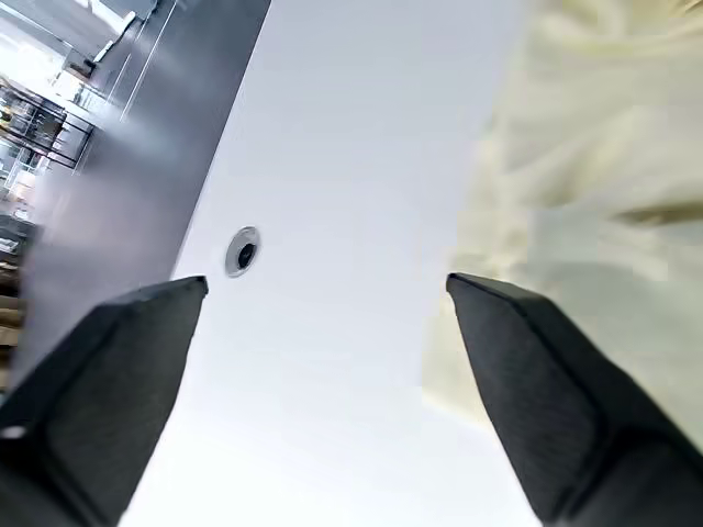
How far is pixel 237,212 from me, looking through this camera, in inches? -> approx. 16.8 in
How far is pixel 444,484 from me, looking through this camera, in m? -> approx. 0.170 m
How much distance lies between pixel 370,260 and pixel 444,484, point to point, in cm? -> approx. 15.0 cm
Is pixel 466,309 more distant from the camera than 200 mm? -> no
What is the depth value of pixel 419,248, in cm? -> approx. 23.1 cm
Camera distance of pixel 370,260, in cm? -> approx. 25.6 cm
